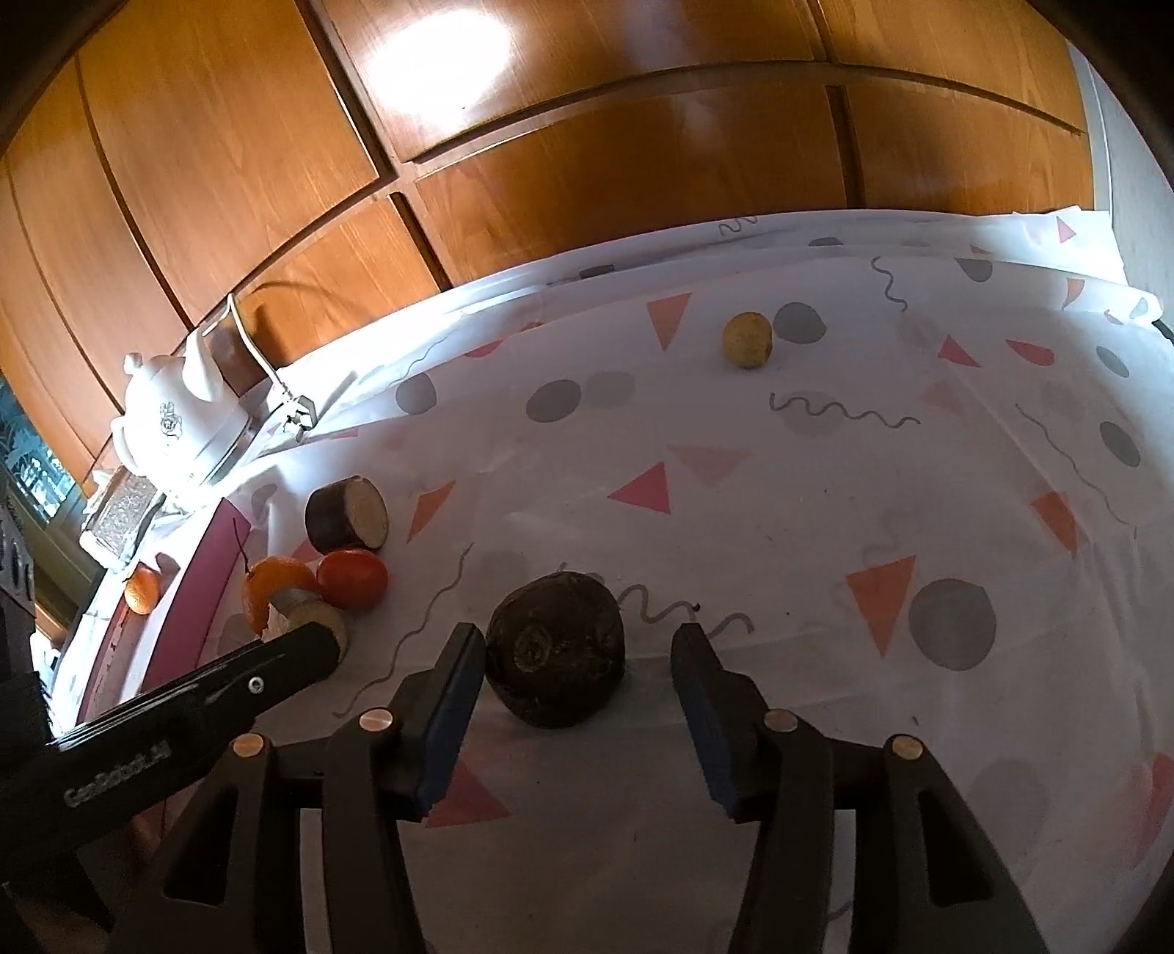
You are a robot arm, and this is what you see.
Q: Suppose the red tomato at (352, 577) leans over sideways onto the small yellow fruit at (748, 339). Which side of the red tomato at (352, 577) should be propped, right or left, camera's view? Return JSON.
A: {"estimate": "right"}
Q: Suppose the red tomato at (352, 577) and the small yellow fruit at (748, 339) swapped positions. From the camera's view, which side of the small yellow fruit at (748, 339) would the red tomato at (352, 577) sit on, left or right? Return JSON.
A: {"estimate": "right"}
